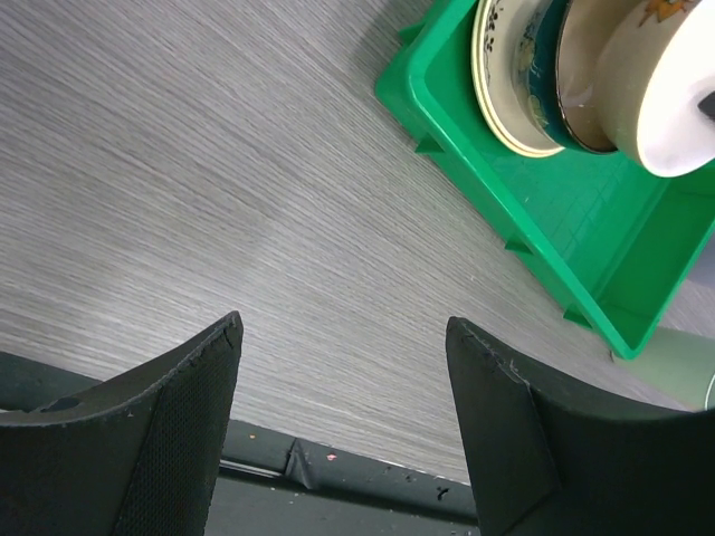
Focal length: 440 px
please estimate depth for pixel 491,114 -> As far as I can tell, pixel 491,114 is 305 mm from the camera.
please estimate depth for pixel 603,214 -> As far as I can tell, pixel 603,214 is 438 mm from the camera.
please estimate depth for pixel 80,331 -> As far as I can tell, pixel 80,331 is 237 mm from the camera.
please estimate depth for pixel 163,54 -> As far as I can tell, pixel 163,54 is 223 mm from the camera.
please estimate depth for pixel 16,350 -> As far as I can tell, pixel 16,350 is 224 mm from the camera.
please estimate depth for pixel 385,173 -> As far as I can tell, pixel 385,173 is 305 mm from the camera.
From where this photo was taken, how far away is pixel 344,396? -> Pixel 344,396 sits 337 mm from the camera.
